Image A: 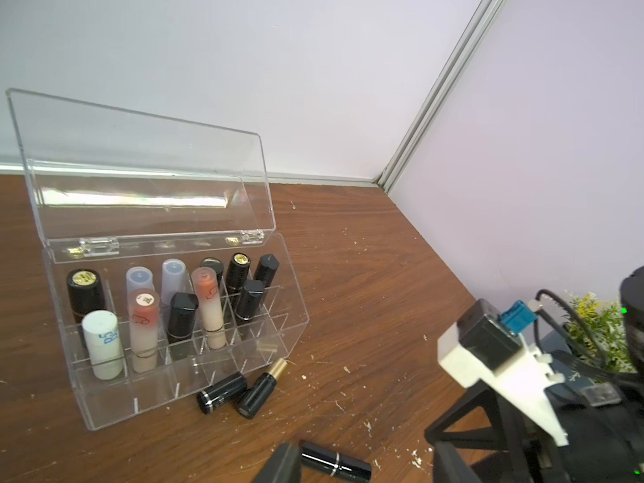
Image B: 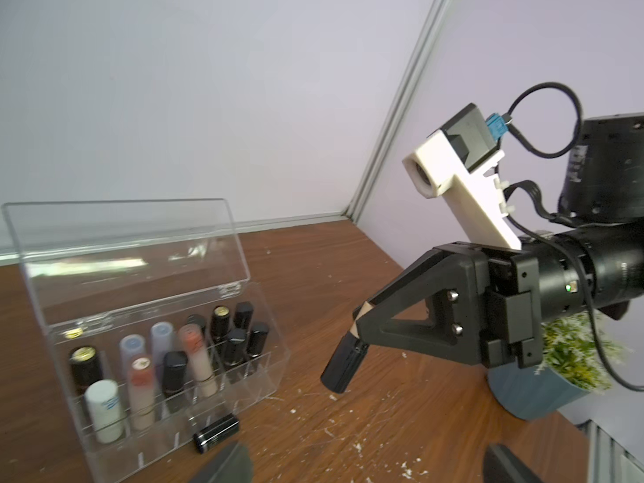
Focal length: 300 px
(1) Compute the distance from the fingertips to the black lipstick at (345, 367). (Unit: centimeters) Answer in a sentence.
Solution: The straight-line distance between the gripper tips and the black lipstick at (345, 367) is 11.0 centimeters.
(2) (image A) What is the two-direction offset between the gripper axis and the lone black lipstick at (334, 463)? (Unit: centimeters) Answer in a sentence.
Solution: Before approaching the lone black lipstick at (334, 463), the arm must first move 2.7 centimeters to the left and 18.3 centimeters down.
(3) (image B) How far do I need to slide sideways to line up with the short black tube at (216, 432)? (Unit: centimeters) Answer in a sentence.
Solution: Centering the tool tip on the short black tube at (216, 432) calls for a sideways translation of 15.1 centimeters to the left.
